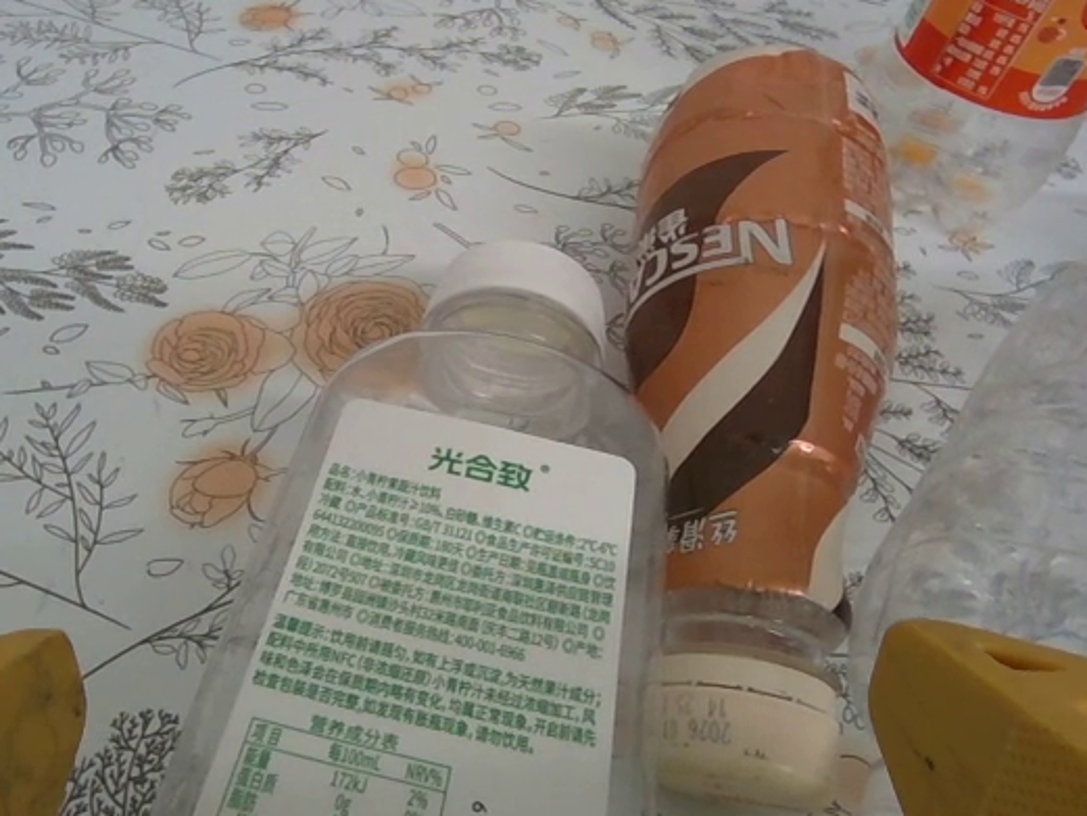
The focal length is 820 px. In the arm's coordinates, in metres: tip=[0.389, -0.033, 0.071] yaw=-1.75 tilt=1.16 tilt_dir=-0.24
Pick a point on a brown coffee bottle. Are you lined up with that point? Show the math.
Brown coffee bottle: pixel (750, 382)
Going straight down, the gripper lands at: (455, 736)
Error right in the image ≈ 0.056 m
Error up in the image ≈ 0.063 m
Image right, in the arm's axes = (cos(yaw), sin(yaw)) = (cos(-1.75), sin(-1.75)) = (-0.178, -0.984)
Image up, in the arm's axes = (-sin(yaw), cos(yaw)) = (0.984, -0.178)
Move = error right × image right + error up × image up = 0.056 × (-0.178, -0.984) + 0.063 × (0.984, -0.178) = (0.052, -0.066) m
Target = tip + move = (0.389, -0.033) + (0.052, -0.066) = (0.441, -0.099) m
Length of the move = √(0.052² + (-0.066)²) = 0.084 m
Lined up (within 0.02 m)? 0.084 ≥ 0.02, so no
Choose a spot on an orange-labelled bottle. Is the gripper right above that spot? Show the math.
Orange-labelled bottle: pixel (1031, 19)
Going straight down, the gripper lands at: (455, 736)
Error right in the image ≈ 0.146 m
Error up in the image ≈ 0.167 m
Image right, in the arm's axes = (cos(yaw), sin(yaw)) = (cos(-1.75), sin(-1.75)) = (-0.178, -0.984)
Image up, in the arm's axes = (-sin(yaw), cos(yaw)) = (0.984, -0.178)
Move = error right × image right + error up × image up = 0.146 × (-0.178, -0.984) + 0.167 × (0.984, -0.178) = (0.138, -0.173) m
Target = tip + move = (0.389, -0.033) + (0.138, -0.173) = (0.527, -0.206) m
Length of the move = √(0.138² + (-0.173)²) = 0.221 m
Lined up (within 0.02 m)? 0.221 ≥ 0.02, so no
